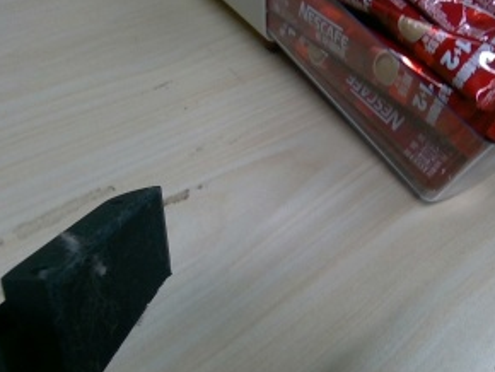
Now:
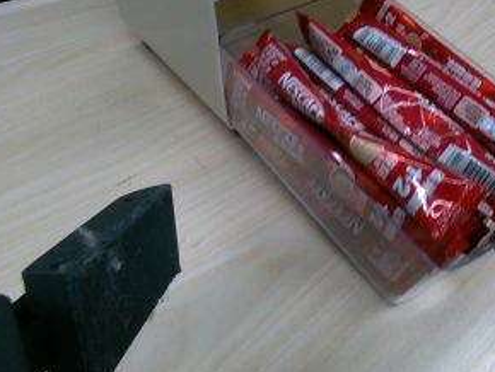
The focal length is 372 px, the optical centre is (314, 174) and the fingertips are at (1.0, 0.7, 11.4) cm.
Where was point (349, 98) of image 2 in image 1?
out of view
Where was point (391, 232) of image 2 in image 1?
[435, 114]
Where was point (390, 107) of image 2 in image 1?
[434, 3]
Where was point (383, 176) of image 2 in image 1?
[431, 51]
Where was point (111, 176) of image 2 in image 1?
[149, 80]
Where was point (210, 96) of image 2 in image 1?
[249, 8]
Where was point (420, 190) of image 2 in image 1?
[469, 62]
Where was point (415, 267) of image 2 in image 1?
[455, 156]
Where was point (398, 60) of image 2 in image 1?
out of view
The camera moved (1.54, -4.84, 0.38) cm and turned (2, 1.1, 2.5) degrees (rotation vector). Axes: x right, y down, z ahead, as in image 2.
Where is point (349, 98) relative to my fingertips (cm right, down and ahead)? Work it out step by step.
Match in image 1: out of view, so can't triangulate
Depth by eye ≈ 19.6 cm
Right of the camera = (x − centre x) × depth ÷ focal length = (349 − 314) × 19.6 ÷ 372 = 1.8 cm
Down from the camera = (y − centre y) × depth ÷ focal length = (98 − 174) × 19.6 ÷ 372 = -4.0 cm
From the fingertips = (right, down, depth) − fingertips = (1.8, -4.0, 19.6) − (1.0, 0.7, 11.4) = (0.8, -4.7, 8.2) cm
If I closed now, would that point be between the fingertips? no
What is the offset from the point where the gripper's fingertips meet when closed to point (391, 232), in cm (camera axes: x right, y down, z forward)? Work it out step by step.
Match in image 1: (435, 114)
Lens distortion: small
With the camera's turn undone = (435, 114) rotated by (-2, -1.1, -2.5) degrees = (424, 123)
Shift in y = 123 − 232 = -109 px
Pixels from centre = 123 − 174 = -51 px
Depth = (focal length × move down − pixels from centre × move ahead) ÷ shift = (372 × (-4.84) − (-51) × 0.38) ÷ (-109) = (-1800.48 − (-19.38)) ÷ (-109) = -1781.1 ÷ (-109) = 16.3 cm
Right of the camera = (x − centre x) × depth ÷ focal length = (391 − 314) × 16.3 ÷ 372 = 3.4 cm
Down from the camera = (y − centre y) × depth ÷ focal length = (232 − 174) × 16.3 ÷ 372 = 2.5 cm
From the fingertips = (right, down, depth) − fingertips = (3.4, 2.5, 16.3) − (1.0, 0.7, 11.4) = (2.4, 1.8, 4.9) cm
If I closed now, would that point be between the fingertips? no
